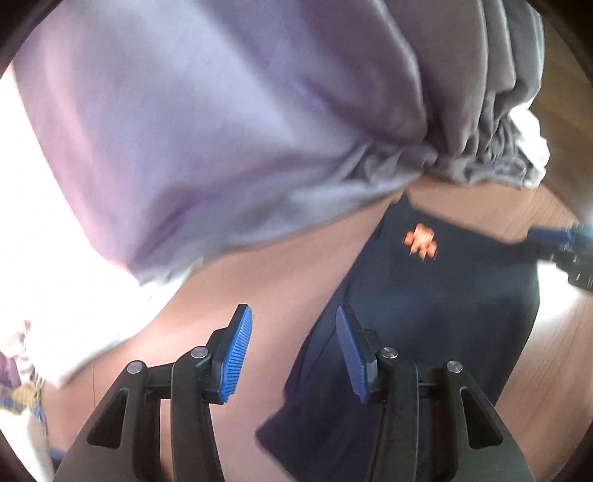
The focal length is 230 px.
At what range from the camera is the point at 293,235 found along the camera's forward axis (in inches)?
11.60

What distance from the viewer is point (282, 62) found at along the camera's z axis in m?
0.186

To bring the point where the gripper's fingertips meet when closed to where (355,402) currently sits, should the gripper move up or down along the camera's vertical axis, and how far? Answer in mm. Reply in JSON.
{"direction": "down", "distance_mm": 88}

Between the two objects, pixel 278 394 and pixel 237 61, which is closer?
pixel 237 61

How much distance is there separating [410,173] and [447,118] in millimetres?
116

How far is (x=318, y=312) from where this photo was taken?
22.0cm

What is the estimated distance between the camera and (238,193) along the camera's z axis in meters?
0.262

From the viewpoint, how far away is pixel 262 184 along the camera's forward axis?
0.267 metres

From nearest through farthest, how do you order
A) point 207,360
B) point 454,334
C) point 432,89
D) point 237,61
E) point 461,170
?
point 207,360 → point 237,61 → point 454,334 → point 432,89 → point 461,170

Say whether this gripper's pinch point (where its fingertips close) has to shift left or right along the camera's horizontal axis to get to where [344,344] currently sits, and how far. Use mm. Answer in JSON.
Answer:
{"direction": "right", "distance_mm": 24}

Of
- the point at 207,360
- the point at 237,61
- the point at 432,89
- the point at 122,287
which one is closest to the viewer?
the point at 207,360

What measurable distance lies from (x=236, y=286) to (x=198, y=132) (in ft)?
0.580

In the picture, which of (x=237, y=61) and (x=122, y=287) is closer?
(x=237, y=61)

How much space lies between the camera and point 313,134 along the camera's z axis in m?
0.239

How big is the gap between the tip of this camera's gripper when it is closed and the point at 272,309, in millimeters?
108

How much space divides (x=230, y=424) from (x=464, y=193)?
0.442 meters

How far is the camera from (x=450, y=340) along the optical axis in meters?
0.160

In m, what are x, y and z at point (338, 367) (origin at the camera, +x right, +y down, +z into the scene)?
(0.038, 0.097, 0.172)

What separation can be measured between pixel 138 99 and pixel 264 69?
125 mm

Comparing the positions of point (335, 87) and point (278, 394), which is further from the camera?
point (335, 87)

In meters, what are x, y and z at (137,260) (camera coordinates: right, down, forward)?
(-0.202, 0.011, 0.244)

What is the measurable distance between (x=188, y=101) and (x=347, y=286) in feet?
0.706

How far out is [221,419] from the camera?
0.162 m

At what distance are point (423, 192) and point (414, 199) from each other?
1.07 inches

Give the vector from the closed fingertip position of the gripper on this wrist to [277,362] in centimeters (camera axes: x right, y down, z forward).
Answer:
(-1.4, 6.9, 6.4)

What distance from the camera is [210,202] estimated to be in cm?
25.3

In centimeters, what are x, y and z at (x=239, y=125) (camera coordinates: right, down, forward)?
(-4.3, -10.4, 16.2)
